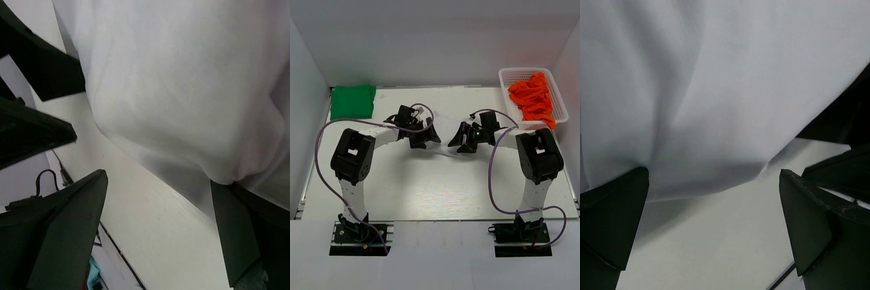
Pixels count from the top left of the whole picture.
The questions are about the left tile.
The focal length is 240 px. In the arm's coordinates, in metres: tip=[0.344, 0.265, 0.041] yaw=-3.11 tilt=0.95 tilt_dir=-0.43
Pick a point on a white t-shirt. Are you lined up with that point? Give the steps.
White t-shirt: pixel (205, 84)
Spot straight below the gripper: (172, 169)
Offset right in the image ≈ 0.031 m
Offset up in the image ≈ 0.063 m
Image right, in the arm's axes = (cos(yaw), sin(yaw)) = (cos(-3.11), sin(-3.11)) = (-1.000, -0.032)
Image up, in the arm's axes = (-sin(yaw), cos(yaw)) = (0.032, -1.000)
Move = offset right × image right + offset up × image up = 0.031 × (-1.000, -0.032) + 0.063 × (0.032, -1.000) = (-0.029, -0.064) m
New position = tip + move = (0.344, 0.265) + (-0.029, -0.064) = (0.315, 0.201) m
Distance to move = √((-0.029)² + (-0.064)²) = 0.070 m
Lined up (within 0.02 m)? 0.070 ≥ 0.02, so no
